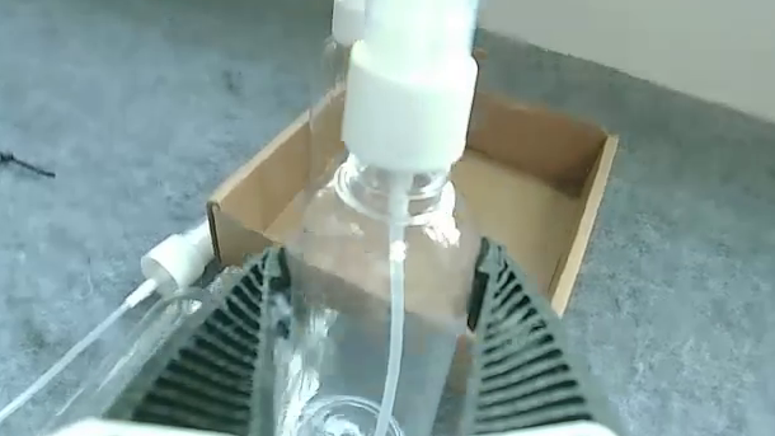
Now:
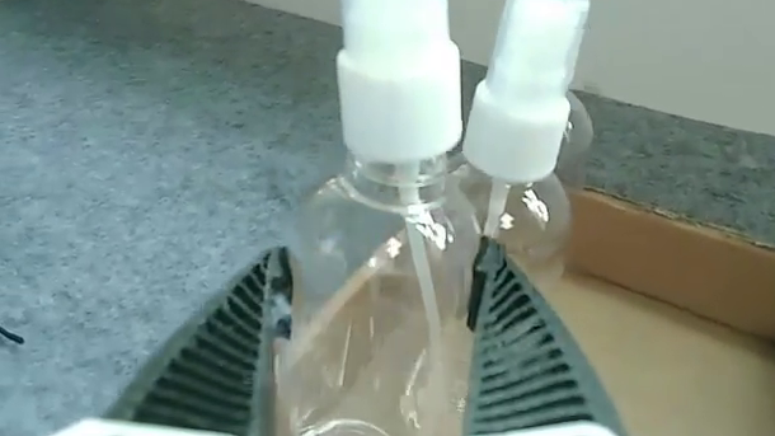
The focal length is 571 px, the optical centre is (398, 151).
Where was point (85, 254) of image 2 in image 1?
[89, 126]
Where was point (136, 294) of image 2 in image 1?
[132, 152]
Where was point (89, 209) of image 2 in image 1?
[85, 95]
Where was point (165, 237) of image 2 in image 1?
[149, 116]
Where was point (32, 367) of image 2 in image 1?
[65, 193]
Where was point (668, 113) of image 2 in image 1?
[531, 44]
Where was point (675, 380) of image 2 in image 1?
[497, 200]
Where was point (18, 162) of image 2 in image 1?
[16, 60]
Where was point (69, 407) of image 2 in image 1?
[97, 214]
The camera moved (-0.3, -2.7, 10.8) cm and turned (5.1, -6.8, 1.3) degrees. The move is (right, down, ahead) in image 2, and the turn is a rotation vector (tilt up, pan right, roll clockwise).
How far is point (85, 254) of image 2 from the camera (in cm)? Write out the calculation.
In image 1: (89, 126)
Lens distortion: small
Without the rotation = (89, 126) rotated by (-5.1, 6.8, -1.3) degrees = (172, 183)
Shift in x = 172 - 85 = 87 px
Pixels from centre = 172 - 398 = -226 px
Depth = (focal length * move right - pixels from centre * move ahead) / shift = (571 * (-0.3) - (-226) * 10.8) / 87 = (-171.3 - (-2440.8)) / 87 = 2269.5 / 87 = 26.1 cm
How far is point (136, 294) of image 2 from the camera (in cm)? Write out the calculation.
In image 1: (132, 152)
Lens distortion: small
Without the rotation = (132, 152) rotated by (-5.1, 6.8, -1.3) degrees = (210, 207)
Shift in y = 207 - 294 = -87 px
Pixels from centre = 207 - 151 = 56 px
Depth = (focal length * move down - pixels from centre * move ahead) / shift = (571 * (-2.7) - 56 * 10.8) / (-87) = (-1541.7 - 604.8) / (-87) = -2146.5 / (-87) = 24.7 cm
